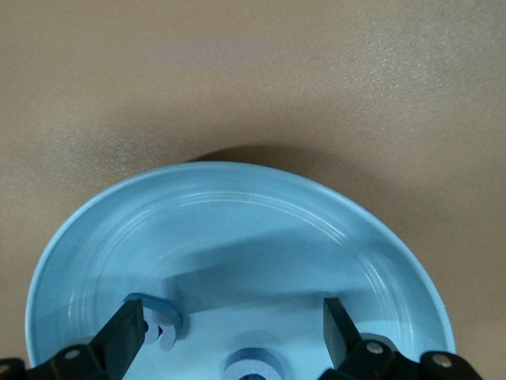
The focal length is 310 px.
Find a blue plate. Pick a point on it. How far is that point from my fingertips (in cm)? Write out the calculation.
Where the fingertips would meet: pixel (234, 302), depth ≈ 16.4 cm
Blue plate: pixel (247, 245), depth ≈ 14.8 cm
Ahead = object depth − fingertip depth = 14.8 − 16.4 = -1.6 cm
Right of the fingertips ≈ 0.7 cm
Down from the fingertips ≈ -3.4 cm
Straight-line distance = √(ahead² + right² + down²) = √((-1.6)² + 0.7² + (-3.4)²) = 3.8 cm
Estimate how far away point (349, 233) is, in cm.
13.6
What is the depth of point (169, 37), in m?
0.135
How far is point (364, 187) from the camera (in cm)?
14.0
